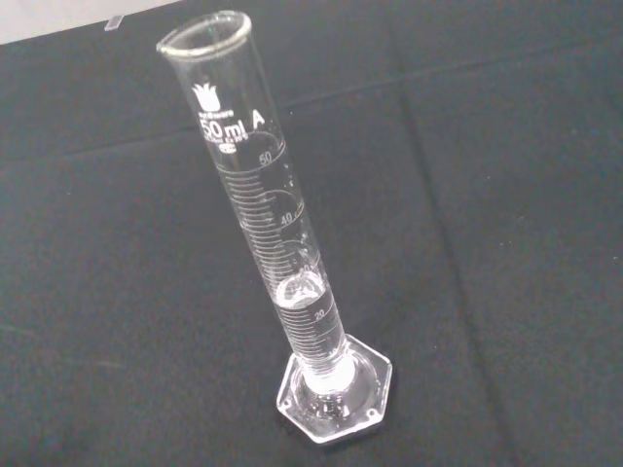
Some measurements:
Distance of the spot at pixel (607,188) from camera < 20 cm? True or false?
False.
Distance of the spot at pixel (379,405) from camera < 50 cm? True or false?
True.
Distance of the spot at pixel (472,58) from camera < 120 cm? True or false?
True.
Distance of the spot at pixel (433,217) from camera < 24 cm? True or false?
False.
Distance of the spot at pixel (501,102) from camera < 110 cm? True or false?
True.
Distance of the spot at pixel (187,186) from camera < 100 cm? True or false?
True.
